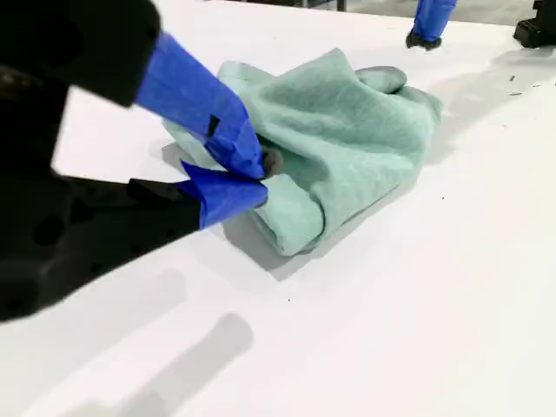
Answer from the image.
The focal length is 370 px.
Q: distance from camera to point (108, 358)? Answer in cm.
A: Roughly 11.5 cm.
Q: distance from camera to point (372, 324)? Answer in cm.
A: Roughly 11.8 cm.
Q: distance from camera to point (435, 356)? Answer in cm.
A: Roughly 11.0 cm.
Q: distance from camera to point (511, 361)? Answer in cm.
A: Roughly 10.9 cm.
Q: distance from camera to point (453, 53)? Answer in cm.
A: Roughly 27.1 cm.
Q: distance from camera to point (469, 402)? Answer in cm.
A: Roughly 10.0 cm.
